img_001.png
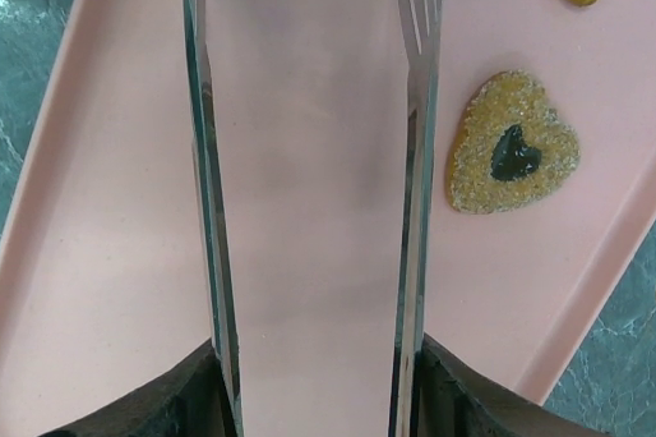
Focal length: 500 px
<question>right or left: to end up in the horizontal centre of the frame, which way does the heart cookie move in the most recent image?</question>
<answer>left</answer>
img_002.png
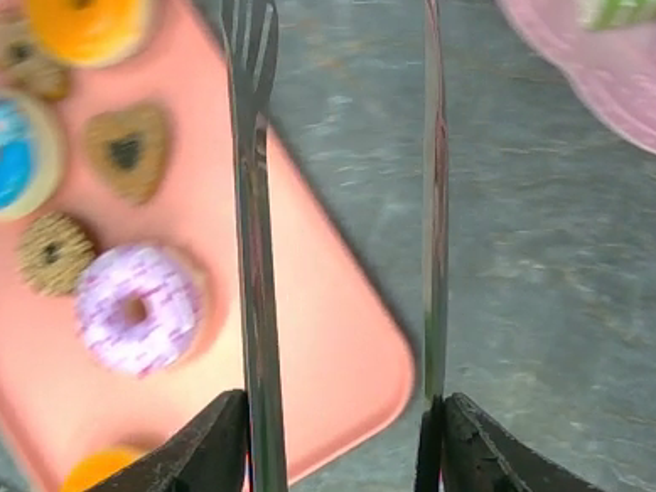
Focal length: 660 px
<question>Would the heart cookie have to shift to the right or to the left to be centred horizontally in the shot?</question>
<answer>right</answer>
